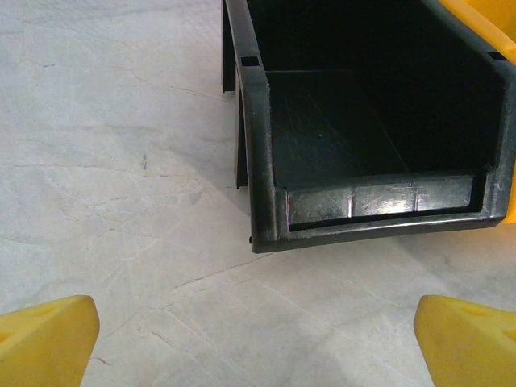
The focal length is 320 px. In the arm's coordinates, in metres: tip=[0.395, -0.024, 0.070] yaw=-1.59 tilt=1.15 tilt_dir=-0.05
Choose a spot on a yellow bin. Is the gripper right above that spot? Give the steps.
Yellow bin: pixel (484, 20)
Where the gripper would land: (245, 357)
Offset right in the picture ~ 0.114 m
Offset up in the picture ~ 0.138 m
Picture right, in the arm's axes = (cos(yaw), sin(yaw)) = (cos(-1.59), sin(-1.59)) = (-0.019, -1.000)
Picture up, in the arm's axes = (-sin(yaw), cos(yaw)) = (1.000, -0.019)
Move = offset right * picture right + offset up * picture up = 0.114 * (-0.019, -1.000) + 0.138 * (1.000, -0.019) = (0.136, -0.117) m
Target = tip + move = (0.395, -0.024) + (0.136, -0.117) = (0.531, -0.141) m
Length of the move = sqrt(0.136**2 + (-0.117)**2) = 0.179 m
Lined up (within 0.02 m)? 0.179 >= 0.02, so no
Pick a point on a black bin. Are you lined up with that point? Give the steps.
Black bin: pixel (371, 201)
Where the gripper would land: (245, 357)
Offset right in the picture ~ 0.052 m
Offset up in the picture ~ 0.053 m
Picture right, in the arm's axes = (cos(yaw), sin(yaw)) = (cos(-1.59), sin(-1.59)) = (-0.019, -1.000)
Picture up, in the arm's axes = (-sin(yaw), cos(yaw)) = (1.000, -0.019)
Move = offset right * picture right + offset up * picture up = 0.052 * (-0.019, -1.000) + 0.053 * (1.000, -0.019) = (0.052, -0.053) m
Target = tip + move = (0.395, -0.024) + (0.052, -0.053) = (0.447, -0.077) m
Length of the move = sqrt(0.052**2 + (-0.053)**2) = 0.074 m
Lined up (within 0.02 m)? 0.074 >= 0.02, so no
